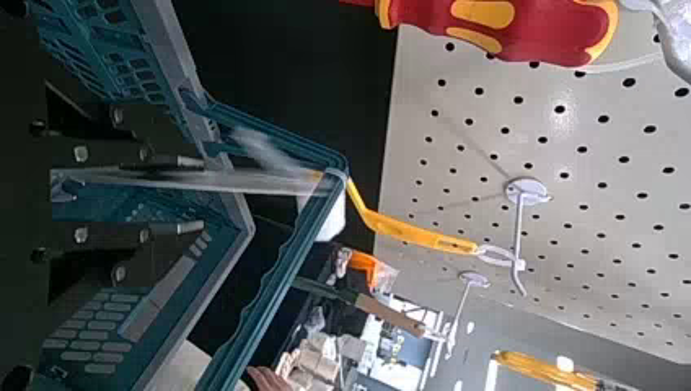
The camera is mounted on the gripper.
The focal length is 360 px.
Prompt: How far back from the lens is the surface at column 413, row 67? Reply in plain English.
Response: 0.276 metres from the camera.

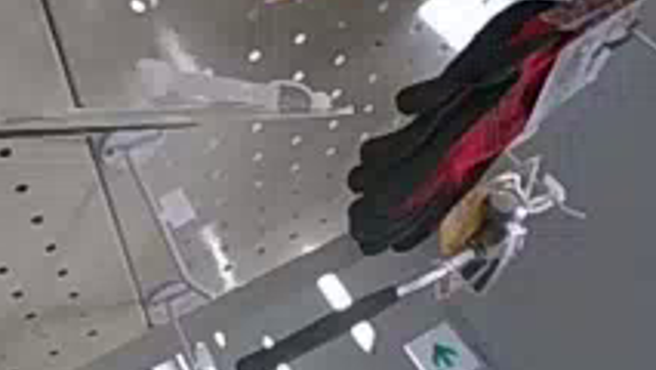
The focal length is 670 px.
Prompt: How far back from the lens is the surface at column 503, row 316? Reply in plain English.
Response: 2.412 metres from the camera.

